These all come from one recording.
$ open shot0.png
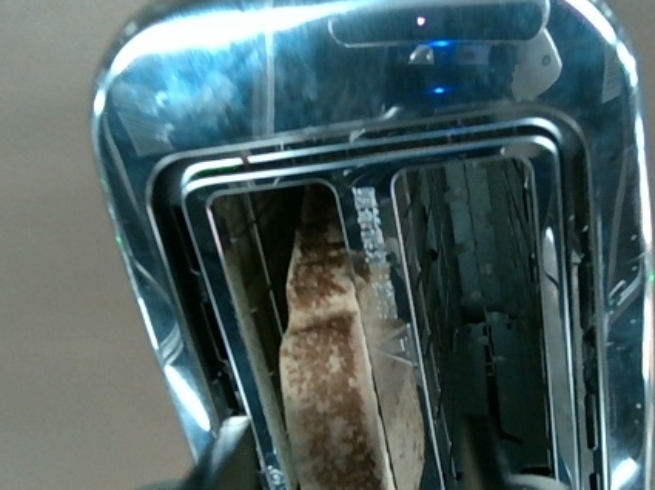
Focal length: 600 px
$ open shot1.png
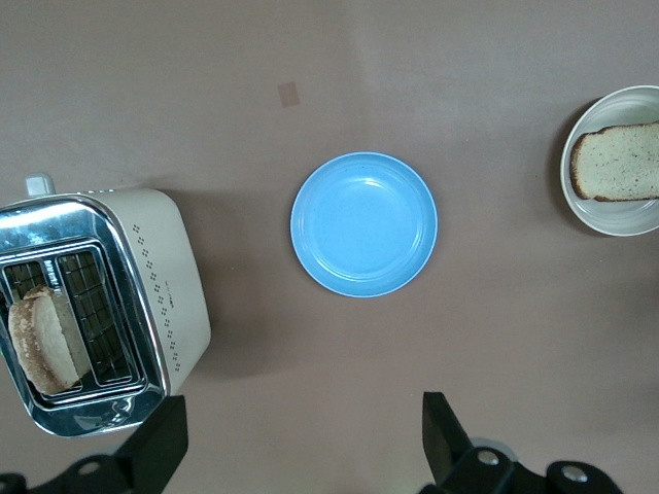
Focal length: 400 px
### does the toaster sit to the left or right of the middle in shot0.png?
right

